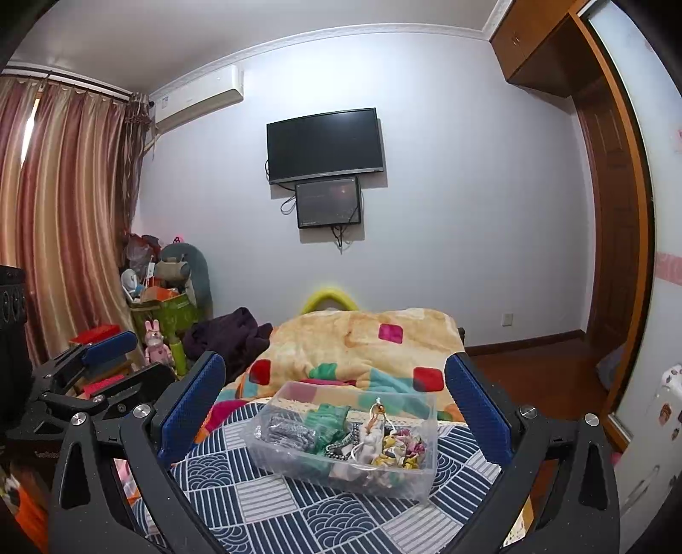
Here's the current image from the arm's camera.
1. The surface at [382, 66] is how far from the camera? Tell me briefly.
Depth: 1.33 m.
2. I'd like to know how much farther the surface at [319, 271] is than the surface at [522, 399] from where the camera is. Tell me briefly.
by 0.60 m
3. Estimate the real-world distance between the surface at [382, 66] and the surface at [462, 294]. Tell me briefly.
Somewhere around 1.67 m.
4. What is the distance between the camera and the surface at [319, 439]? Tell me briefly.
Somewhere near 0.31 m.
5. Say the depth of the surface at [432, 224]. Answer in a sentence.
It's roughly 1.53 m from the lens.
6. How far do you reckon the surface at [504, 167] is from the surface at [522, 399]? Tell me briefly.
About 1.45 m, straight-line.
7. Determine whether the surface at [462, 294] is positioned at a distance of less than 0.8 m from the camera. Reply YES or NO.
NO
